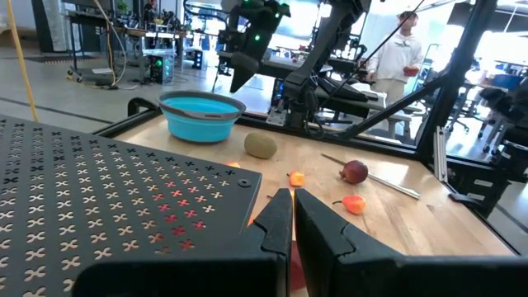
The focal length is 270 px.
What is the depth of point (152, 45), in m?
4.878
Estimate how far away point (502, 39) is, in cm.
427.6
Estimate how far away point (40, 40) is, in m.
4.926
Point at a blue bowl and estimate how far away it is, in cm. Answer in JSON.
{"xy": [202, 114], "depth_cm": 54.4}
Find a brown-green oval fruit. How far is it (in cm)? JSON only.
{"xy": [259, 144], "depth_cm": 55.9}
